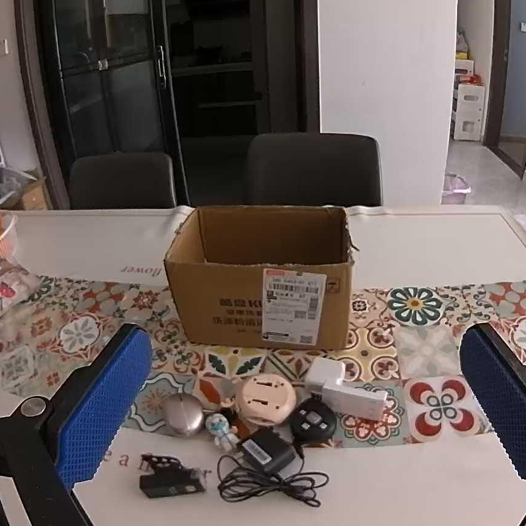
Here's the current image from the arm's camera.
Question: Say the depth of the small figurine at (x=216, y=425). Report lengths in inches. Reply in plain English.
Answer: That's 14.8 in.

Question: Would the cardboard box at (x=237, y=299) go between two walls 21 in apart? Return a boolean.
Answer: True

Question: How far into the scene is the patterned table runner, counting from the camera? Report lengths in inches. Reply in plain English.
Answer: Estimated at 21.0 in.

